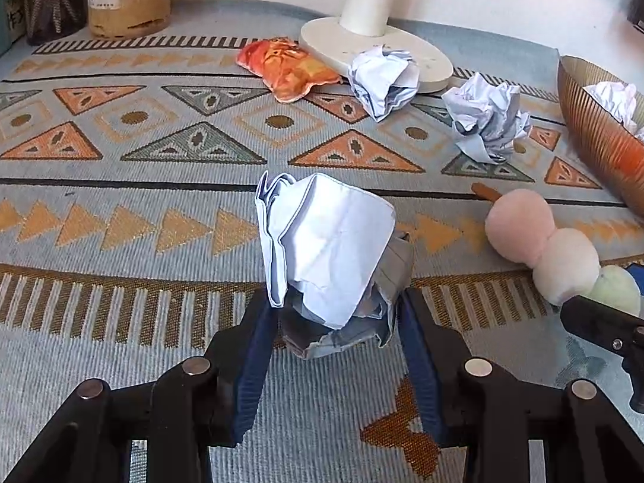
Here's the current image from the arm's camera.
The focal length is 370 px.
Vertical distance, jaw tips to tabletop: 2.0 cm
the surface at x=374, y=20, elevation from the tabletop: 3.5 cm
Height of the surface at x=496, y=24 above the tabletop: 5.1 cm
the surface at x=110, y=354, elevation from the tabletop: 0.0 cm
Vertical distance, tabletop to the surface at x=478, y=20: 4.8 cm
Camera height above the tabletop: 13.5 cm
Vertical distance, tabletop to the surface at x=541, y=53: 3.4 cm
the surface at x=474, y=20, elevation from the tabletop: 4.6 cm
